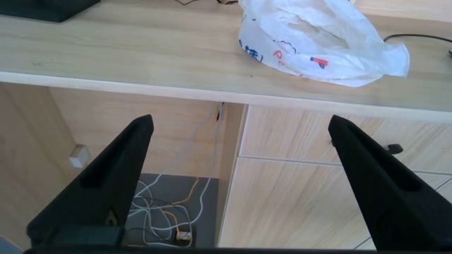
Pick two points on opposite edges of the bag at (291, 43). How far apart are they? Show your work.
Actual size ≈ 22.6 cm
Opposite edges: (239, 43), (387, 43)
Size in the image = 387 − 239 = 148 px
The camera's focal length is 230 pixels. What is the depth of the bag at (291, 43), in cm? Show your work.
Depth = focal length × actual size / size in the image = 230 × 22.6 / 148 = 35.1 cm
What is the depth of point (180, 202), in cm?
115.8
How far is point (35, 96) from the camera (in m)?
0.83
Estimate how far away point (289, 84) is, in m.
0.38
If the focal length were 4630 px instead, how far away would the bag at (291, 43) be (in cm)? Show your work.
Depth = focal length × actual size / size in the image = 4630 × 22.6 / 148 = 707.0 cm
